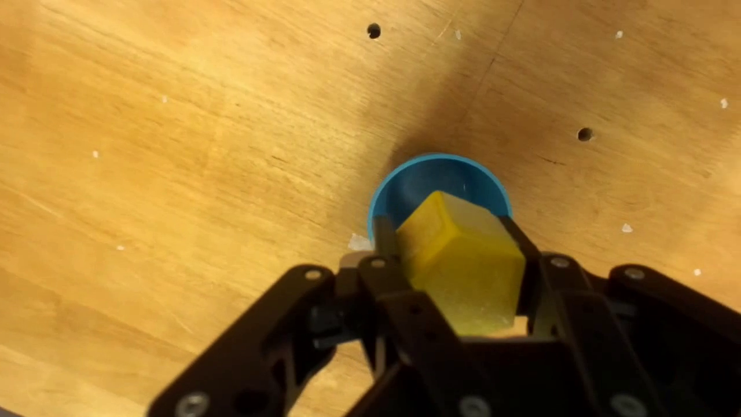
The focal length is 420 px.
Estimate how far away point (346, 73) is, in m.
0.30
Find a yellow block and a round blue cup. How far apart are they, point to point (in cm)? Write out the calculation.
Yellow block: at (461, 255), depth ≈ 13.2 cm
Round blue cup: at (446, 172), depth ≈ 29.7 cm
Offset across the image ≈ 4.7 cm
Depth offset = 29.7 - 13.2 = 16.5 cm
Total distance = √(offset across the image² + depth offset²) = √(4.7² + 16.5²) = 17.2 cm
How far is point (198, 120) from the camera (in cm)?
32.5
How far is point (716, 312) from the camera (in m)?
0.10
